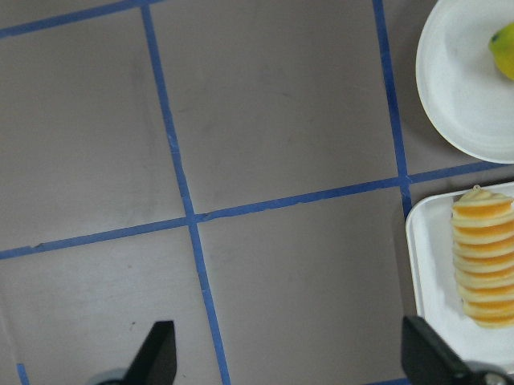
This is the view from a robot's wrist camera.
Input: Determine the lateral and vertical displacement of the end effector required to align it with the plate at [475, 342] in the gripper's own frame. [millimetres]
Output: 237 to the right, then 144 down
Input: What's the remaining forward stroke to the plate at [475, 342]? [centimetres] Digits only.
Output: 25.3
